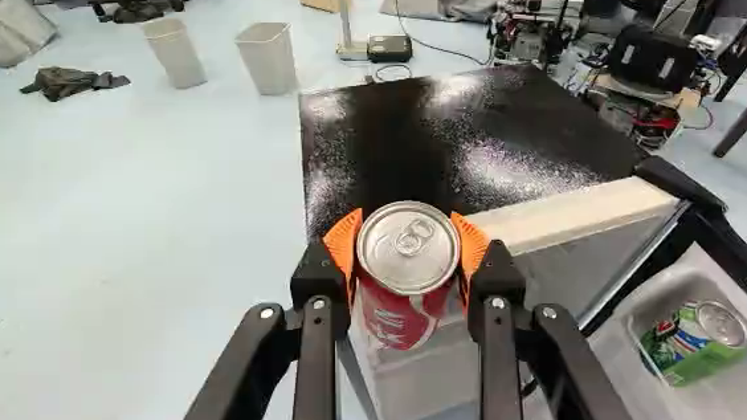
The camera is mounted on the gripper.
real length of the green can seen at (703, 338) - 11 centimetres.
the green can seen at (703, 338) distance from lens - 32 centimetres.
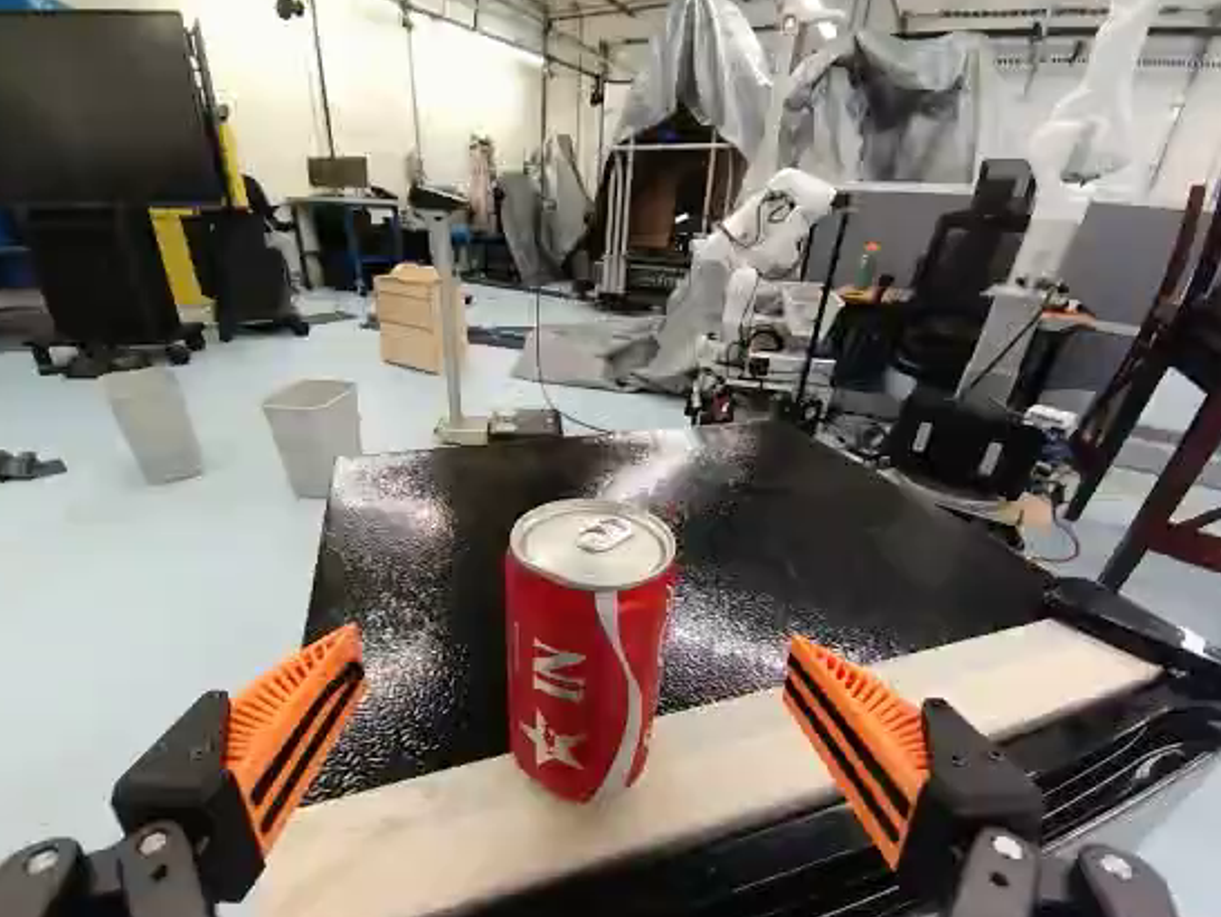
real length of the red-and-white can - 11 centimetres.
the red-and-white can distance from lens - 16 centimetres.
